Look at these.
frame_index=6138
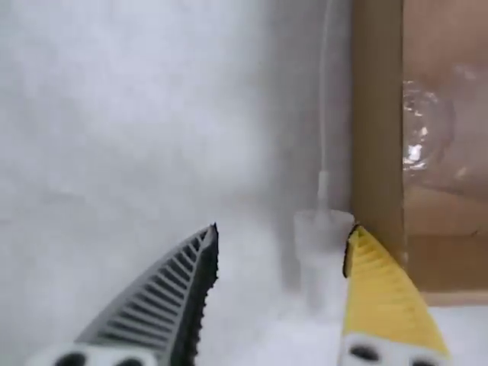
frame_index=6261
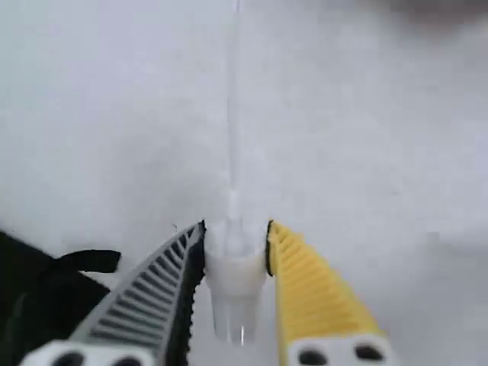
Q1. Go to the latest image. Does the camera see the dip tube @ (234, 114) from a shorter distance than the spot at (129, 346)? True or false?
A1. False

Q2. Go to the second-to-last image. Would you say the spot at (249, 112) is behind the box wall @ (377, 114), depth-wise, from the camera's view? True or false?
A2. True

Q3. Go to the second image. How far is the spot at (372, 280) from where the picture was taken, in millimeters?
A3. Its depth is about 215 mm.

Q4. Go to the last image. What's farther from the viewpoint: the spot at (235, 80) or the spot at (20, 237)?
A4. The spot at (20, 237), it's more distant.

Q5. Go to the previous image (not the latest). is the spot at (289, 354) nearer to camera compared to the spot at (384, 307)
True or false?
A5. False

